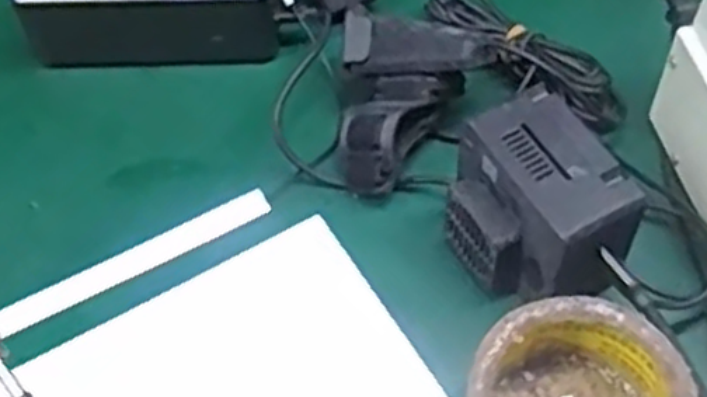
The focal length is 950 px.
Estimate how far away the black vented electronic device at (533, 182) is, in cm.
43.3
